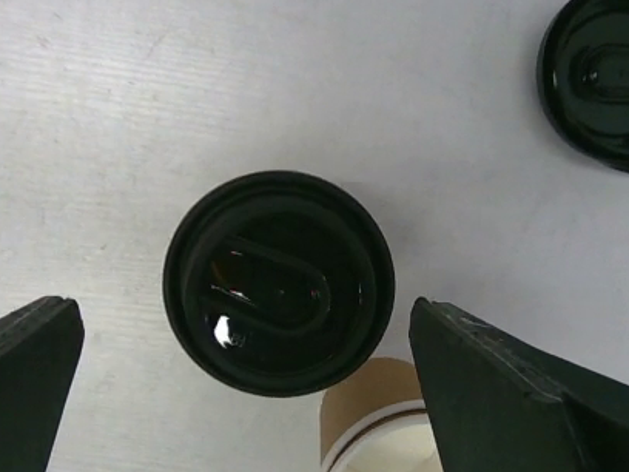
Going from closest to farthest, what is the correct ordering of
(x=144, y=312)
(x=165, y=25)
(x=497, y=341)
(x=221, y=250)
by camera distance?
(x=497, y=341) → (x=221, y=250) → (x=165, y=25) → (x=144, y=312)

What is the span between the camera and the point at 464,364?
0.116 metres

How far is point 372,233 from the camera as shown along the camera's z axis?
0.755 ft

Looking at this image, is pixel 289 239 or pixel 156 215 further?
pixel 156 215

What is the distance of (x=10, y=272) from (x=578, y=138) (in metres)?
0.296

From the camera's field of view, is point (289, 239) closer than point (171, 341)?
Yes

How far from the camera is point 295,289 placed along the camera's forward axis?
0.225m

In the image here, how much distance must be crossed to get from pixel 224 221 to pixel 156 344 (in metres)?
0.138

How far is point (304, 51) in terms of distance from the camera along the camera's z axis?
0.311 meters

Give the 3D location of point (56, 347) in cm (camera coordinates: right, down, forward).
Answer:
(-5.6, 2.4, 12.7)

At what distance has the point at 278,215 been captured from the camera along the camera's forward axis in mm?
220

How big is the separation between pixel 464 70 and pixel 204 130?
0.457 ft

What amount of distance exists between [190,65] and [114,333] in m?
0.149

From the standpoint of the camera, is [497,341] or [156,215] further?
[156,215]

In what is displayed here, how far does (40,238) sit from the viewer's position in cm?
31.0

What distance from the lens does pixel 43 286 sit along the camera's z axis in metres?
0.315

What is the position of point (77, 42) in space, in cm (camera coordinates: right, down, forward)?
(-12.2, -10.0, 29.6)

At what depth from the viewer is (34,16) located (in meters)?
0.291

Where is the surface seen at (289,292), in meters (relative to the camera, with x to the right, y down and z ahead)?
(-0.010, 0.020, 0.225)

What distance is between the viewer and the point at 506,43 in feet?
1.059

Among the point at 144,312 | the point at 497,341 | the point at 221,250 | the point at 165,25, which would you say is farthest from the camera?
the point at 144,312

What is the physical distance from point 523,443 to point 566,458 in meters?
0.012

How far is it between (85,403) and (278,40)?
0.729ft
